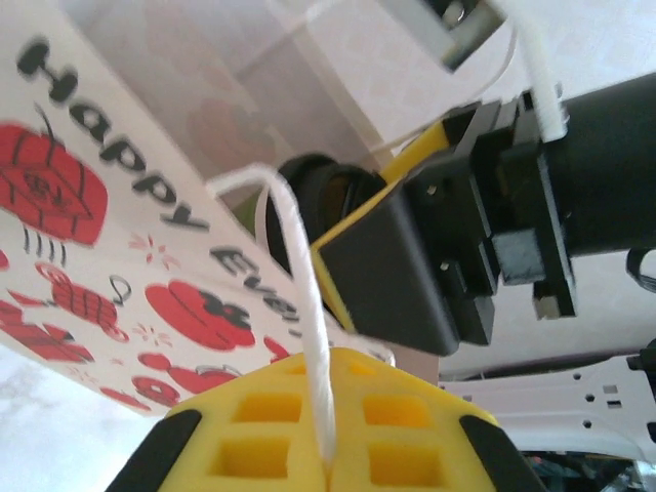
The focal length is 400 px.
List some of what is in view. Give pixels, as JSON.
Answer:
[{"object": "string handle", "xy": [298, 267]}]

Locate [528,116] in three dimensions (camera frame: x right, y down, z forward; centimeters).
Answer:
(6.5, -4.1, 12.9)

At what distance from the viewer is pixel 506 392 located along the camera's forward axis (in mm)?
333

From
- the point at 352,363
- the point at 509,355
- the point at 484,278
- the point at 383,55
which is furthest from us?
the point at 509,355

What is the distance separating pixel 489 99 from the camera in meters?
0.511

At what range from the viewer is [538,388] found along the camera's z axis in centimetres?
31.6

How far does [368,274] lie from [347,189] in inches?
2.93

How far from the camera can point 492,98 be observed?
509 millimetres

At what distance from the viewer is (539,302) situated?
0.412 feet

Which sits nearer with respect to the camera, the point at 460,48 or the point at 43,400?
the point at 460,48

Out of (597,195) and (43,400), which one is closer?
(597,195)

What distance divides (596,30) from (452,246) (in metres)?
0.469

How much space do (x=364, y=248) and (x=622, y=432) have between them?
0.265 meters

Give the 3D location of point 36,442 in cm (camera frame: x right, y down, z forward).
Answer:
(-20.2, 13.8, 27.6)

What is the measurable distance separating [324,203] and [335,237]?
0.053 meters

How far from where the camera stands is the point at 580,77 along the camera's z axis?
0.458 meters

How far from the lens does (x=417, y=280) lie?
0.124m

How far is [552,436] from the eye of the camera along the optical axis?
0.293 meters
